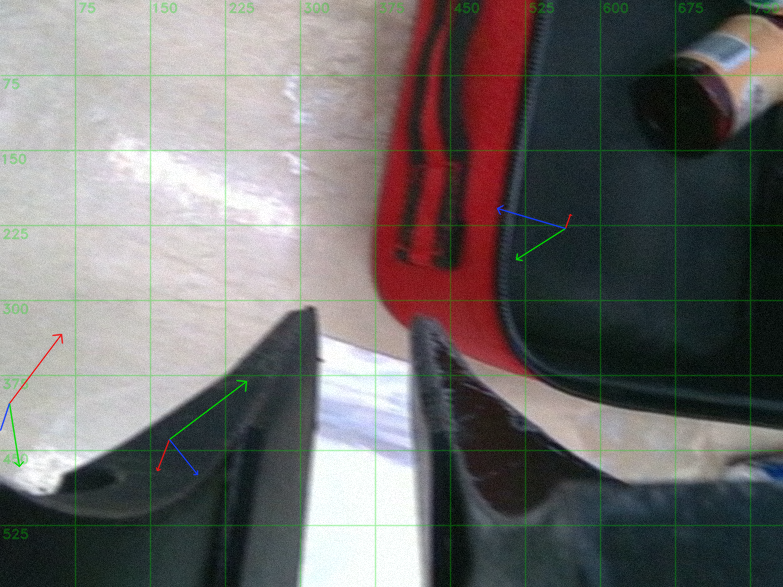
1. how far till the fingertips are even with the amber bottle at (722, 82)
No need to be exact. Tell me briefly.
About 17 cm along the axis.
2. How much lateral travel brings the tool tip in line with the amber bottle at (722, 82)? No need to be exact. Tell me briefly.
14 cm to the right.
